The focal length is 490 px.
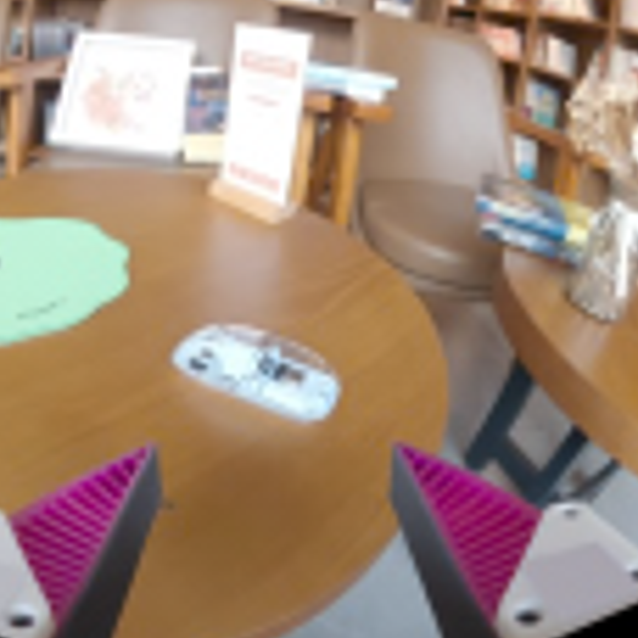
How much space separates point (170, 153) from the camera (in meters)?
0.99

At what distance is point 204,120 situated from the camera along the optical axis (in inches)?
39.13

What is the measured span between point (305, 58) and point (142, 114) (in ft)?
2.16

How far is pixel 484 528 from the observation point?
106 millimetres

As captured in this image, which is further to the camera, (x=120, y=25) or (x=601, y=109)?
(x=120, y=25)

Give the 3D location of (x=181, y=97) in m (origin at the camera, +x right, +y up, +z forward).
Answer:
(-0.304, 0.492, 0.988)

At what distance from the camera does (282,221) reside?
0.57 meters

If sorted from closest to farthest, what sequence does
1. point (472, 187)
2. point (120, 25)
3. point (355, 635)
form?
point (355, 635)
point (120, 25)
point (472, 187)

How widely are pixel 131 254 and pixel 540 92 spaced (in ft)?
10.26

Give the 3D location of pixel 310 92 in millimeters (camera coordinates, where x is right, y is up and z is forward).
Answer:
(-10, 413, 832)

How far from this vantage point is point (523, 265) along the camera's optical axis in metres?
0.59

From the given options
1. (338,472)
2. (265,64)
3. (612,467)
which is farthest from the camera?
(612,467)

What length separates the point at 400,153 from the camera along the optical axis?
116.4 centimetres

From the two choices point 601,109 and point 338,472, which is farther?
point 601,109

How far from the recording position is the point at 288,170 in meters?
0.54

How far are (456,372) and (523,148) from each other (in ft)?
7.15

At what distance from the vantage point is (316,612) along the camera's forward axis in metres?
0.23

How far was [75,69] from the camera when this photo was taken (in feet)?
3.01

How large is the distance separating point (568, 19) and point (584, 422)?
9.096ft

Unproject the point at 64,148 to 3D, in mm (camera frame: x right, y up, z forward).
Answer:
(-564, 371, 936)

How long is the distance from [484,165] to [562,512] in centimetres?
125.6

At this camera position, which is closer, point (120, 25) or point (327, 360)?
point (327, 360)

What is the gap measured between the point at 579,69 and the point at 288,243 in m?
2.86
